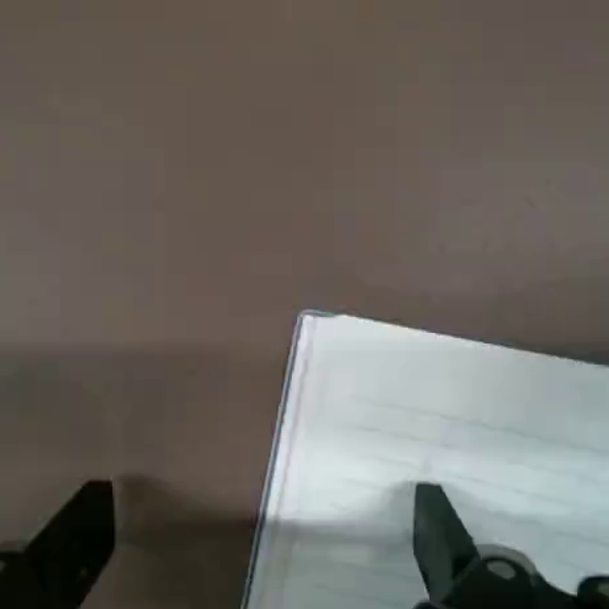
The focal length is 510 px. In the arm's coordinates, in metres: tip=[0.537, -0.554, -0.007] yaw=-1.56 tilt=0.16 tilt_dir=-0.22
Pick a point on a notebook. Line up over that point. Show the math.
Notebook: at (572, 463)
Where the gripper would land: (267, 490)
Offset right in the picture ≈ 0.088 m
Offset up in the picture ≈ 0.011 m
Picture right, in the arm's axes = (cos(yaw), sin(yaw)) = (cos(-1.56), sin(-1.56)) = (0.011, -1.000)
Picture up, in the arm's axes = (-sin(yaw), cos(yaw)) = (1.000, 0.011)
Move = offset right × picture right + offset up × picture up = 0.088 × (0.011, -1.000) + 0.011 × (1.000, 0.011) = (0.012, -0.088) m
Goal = tip + move = (0.537, -0.554) + (0.012, -0.088) = (0.549, -0.642) m
Length of the move = √(0.012² + (-0.088)²) = 0.089 m
Lined up already (within 0.02 m)? 0.089 ≥ 0.02, so no
